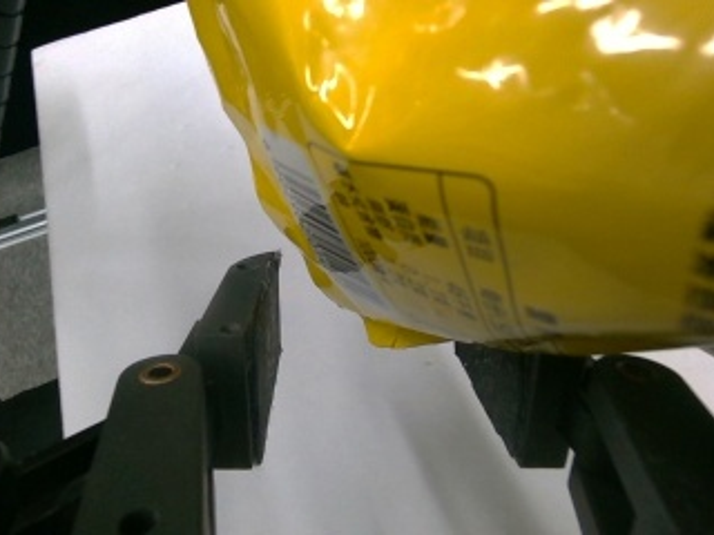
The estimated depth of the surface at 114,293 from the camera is 18.7 cm.
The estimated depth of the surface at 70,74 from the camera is 26.9 cm.
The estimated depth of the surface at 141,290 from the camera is 18.7 cm.
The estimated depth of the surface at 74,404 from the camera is 16.2 cm.
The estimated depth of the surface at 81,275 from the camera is 19.2 cm.
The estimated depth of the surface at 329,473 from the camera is 14.5 cm.
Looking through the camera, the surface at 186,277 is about 18.9 cm away.
